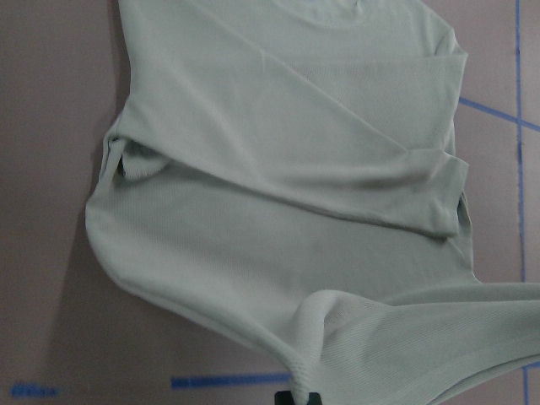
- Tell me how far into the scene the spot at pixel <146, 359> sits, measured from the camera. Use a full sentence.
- Seen from the camera, the spot at pixel <146, 359> lies at a depth of 15.1 in.
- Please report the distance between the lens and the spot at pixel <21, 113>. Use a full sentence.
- The z-distance from the camera to the spot at pixel <21, 113> is 14.2 in.
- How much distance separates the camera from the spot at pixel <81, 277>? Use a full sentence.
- Relative to the camera, the spot at pixel <81, 277> sits at a depth of 14.5 in.
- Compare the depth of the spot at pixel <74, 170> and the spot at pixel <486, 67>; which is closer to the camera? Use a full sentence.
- When the spot at pixel <74, 170> and the spot at pixel <486, 67> are compared by distance to the camera, the closer is the spot at pixel <74, 170>.
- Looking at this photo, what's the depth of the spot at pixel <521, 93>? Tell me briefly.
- The spot at pixel <521, 93> sits 27.2 in from the camera.
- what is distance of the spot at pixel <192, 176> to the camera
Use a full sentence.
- The spot at pixel <192, 176> appears at a camera distance of 16.5 in.
